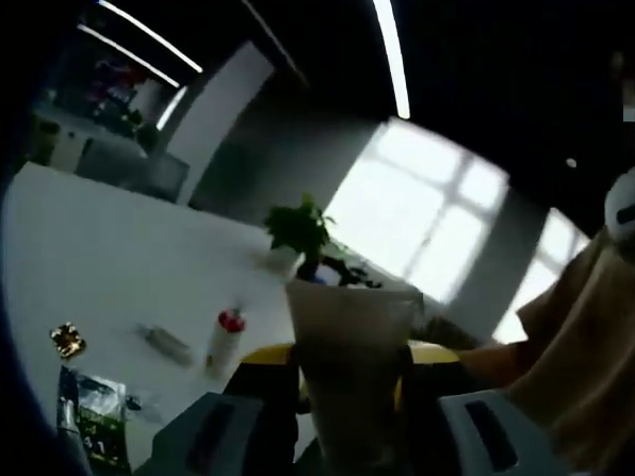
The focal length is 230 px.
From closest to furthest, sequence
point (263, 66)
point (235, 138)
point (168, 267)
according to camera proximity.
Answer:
point (168, 267)
point (263, 66)
point (235, 138)

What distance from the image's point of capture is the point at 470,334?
1.82m

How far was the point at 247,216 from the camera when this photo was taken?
2.98m

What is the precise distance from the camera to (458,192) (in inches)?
81.39

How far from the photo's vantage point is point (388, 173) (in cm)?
239.1

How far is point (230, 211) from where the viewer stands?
10.150 feet

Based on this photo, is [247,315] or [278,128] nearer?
[247,315]

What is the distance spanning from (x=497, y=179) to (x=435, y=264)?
1.25 meters

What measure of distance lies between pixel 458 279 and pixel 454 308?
0.31 metres

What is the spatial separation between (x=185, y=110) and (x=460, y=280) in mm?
3550

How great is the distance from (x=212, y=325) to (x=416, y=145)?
8.649 feet

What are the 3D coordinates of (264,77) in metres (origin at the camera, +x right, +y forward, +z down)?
(-0.754, 2.369, -2.105)

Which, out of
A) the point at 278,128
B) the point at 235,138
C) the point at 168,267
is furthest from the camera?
the point at 235,138

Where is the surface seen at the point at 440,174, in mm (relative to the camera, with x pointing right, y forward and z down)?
(1338, 2167, -727)

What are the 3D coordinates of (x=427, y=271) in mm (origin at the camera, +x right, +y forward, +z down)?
(1132, 2121, 336)

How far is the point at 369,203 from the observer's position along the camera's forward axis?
243.1 centimetres

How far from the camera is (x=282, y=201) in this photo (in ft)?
9.19

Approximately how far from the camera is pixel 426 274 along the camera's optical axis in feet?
6.96

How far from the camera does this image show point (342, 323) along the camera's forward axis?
0.09m

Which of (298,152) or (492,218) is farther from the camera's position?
(298,152)

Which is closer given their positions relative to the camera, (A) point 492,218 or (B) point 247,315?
(B) point 247,315

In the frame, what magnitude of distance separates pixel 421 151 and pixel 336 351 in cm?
268.7

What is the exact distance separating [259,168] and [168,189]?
1523 mm
